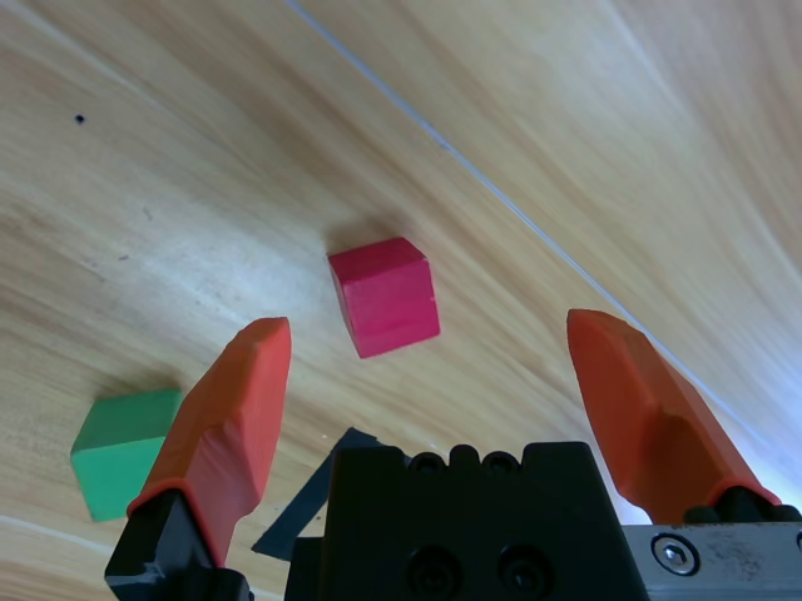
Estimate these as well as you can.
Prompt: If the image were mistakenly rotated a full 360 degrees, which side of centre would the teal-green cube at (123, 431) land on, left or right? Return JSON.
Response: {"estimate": "left"}

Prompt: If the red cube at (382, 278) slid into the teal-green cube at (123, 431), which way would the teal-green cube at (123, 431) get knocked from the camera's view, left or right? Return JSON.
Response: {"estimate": "left"}

